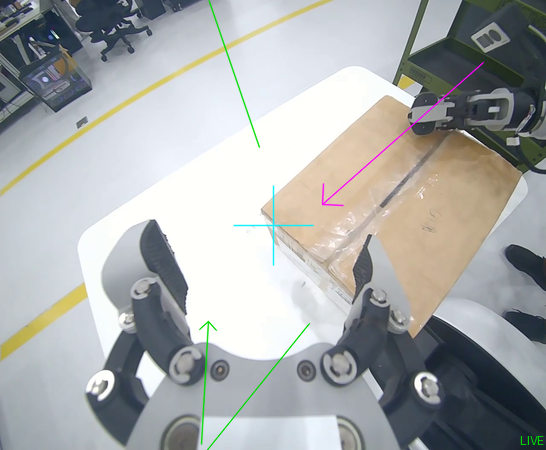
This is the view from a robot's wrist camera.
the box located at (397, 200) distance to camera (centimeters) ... 27.3
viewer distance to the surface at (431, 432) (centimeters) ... 50.9
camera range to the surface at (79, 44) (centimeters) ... 247.2
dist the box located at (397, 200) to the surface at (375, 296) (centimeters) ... 24.1
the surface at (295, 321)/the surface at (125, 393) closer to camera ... surface at (125, 393)
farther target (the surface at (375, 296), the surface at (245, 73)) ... surface at (245, 73)
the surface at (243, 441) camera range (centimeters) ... 4.6
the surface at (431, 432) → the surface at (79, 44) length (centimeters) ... 477.9
